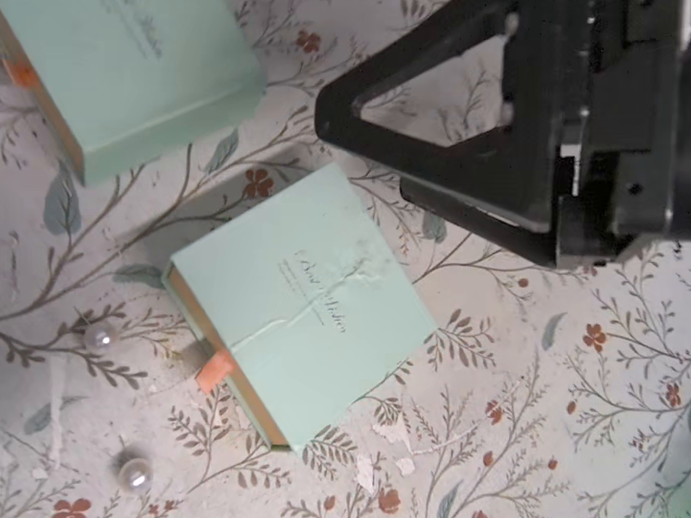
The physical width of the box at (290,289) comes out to 9.0 cm.
